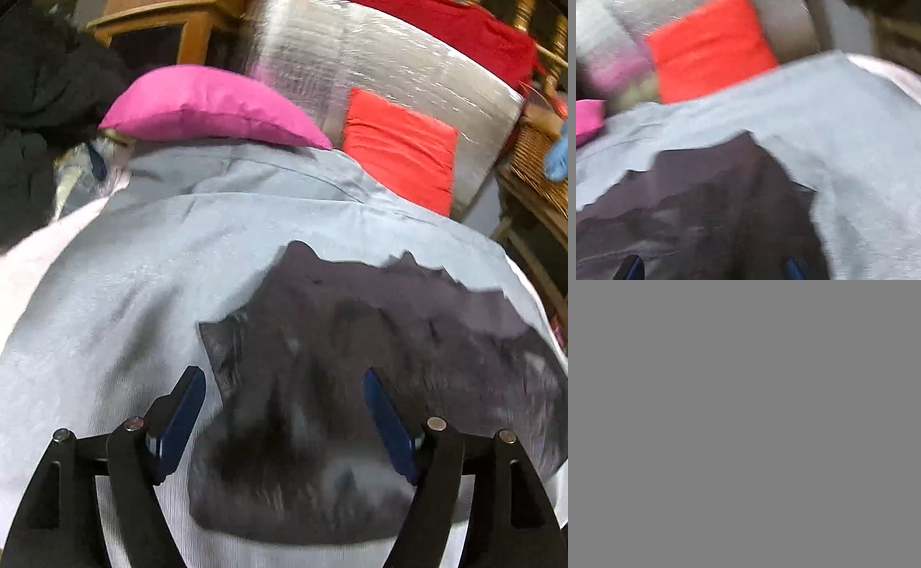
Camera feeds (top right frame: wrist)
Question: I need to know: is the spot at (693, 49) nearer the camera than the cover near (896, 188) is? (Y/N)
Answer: N

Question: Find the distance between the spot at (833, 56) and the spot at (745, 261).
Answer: Approx. 600 mm

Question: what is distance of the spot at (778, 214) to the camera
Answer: Approx. 189 mm

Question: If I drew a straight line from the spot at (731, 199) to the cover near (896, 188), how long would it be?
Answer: Approx. 178 mm

